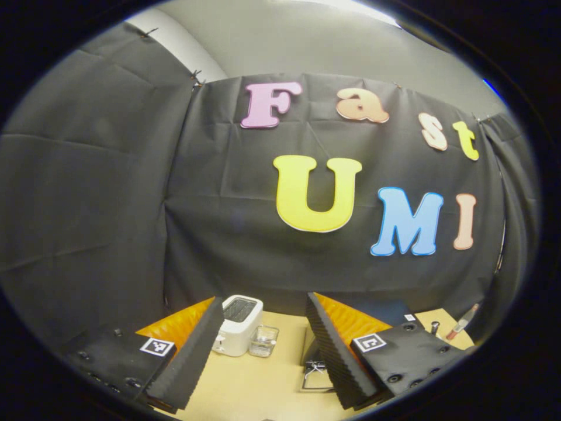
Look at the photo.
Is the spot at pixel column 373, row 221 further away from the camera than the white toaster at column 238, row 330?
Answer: Yes
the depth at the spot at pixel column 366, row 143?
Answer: About 0.704m from the camera.
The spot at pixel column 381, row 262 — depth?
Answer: It's about 0.671m away.
